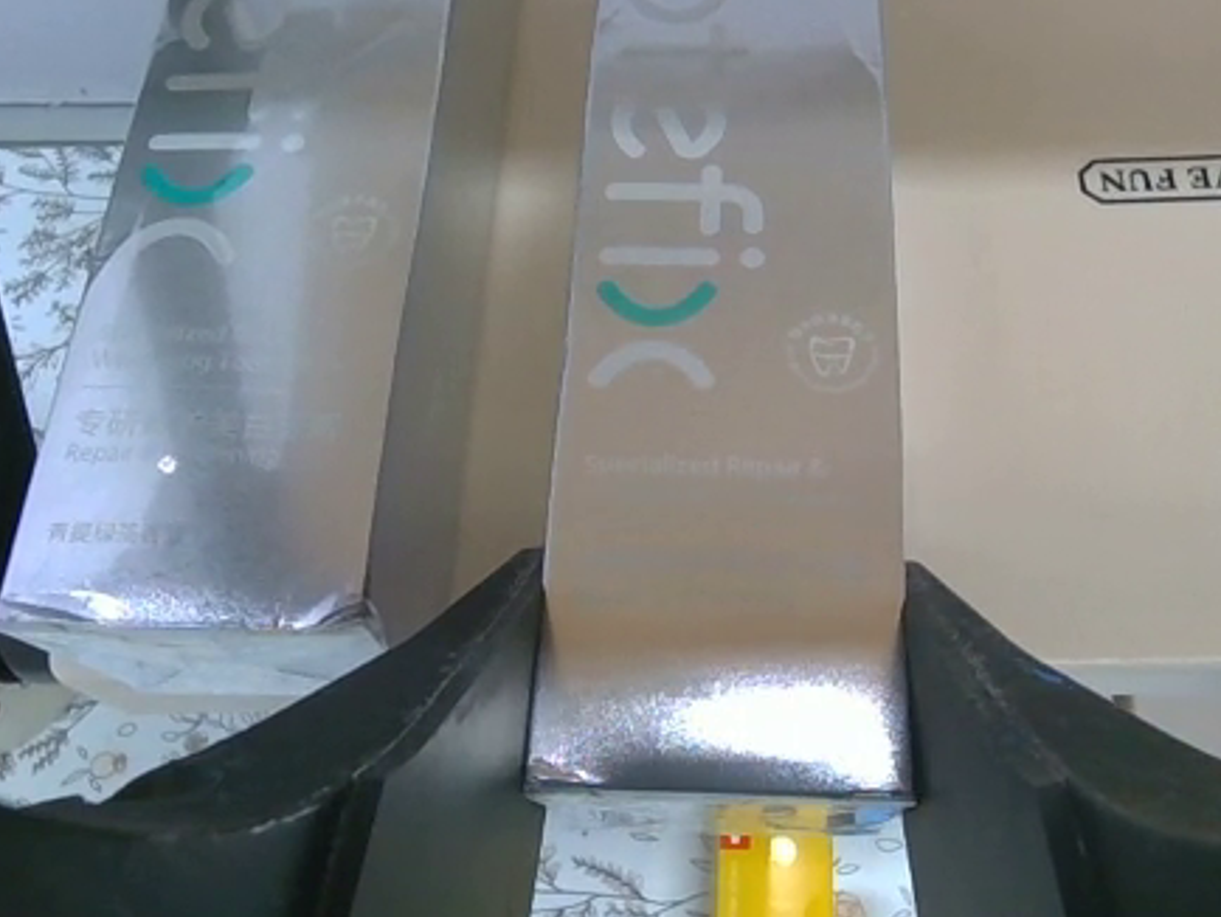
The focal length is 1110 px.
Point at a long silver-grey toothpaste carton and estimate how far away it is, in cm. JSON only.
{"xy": [727, 516], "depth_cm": 12.9}
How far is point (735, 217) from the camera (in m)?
0.147
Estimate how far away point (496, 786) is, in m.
0.106
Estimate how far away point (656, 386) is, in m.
0.137
